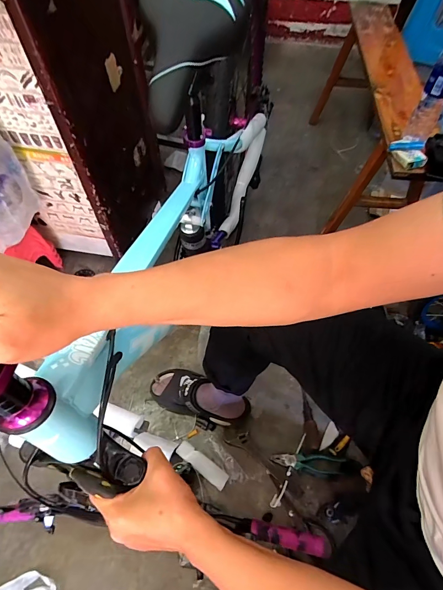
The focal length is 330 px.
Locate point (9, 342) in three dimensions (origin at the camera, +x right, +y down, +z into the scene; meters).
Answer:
(-0.129, 0.031, 0.202)

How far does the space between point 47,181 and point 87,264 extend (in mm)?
321

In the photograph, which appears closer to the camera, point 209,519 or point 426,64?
point 209,519

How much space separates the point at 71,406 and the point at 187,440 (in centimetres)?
57.8

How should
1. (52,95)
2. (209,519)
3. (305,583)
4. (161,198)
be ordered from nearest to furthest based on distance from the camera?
(305,583)
(209,519)
(52,95)
(161,198)

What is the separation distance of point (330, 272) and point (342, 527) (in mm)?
709

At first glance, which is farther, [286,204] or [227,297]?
[286,204]

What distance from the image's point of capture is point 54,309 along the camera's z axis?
223 mm

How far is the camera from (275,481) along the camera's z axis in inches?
29.64

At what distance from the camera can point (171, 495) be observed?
0.347 metres

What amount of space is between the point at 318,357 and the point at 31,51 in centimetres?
71.2

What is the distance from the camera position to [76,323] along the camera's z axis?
23.7 cm

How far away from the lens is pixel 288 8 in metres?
2.226

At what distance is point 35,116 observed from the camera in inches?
31.52

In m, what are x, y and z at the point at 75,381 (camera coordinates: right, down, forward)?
(-0.144, 0.088, 0.321)

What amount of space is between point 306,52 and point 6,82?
6.250ft

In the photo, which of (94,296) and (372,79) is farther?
(372,79)

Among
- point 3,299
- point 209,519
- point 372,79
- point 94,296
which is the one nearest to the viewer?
point 3,299

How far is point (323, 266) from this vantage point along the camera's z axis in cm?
30.5

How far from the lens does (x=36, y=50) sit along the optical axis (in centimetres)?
63.3

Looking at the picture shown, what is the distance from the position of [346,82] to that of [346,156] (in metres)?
0.320

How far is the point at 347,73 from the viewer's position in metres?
1.602

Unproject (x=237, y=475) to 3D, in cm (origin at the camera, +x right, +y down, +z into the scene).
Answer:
(4.0, 45.3, 76.1)
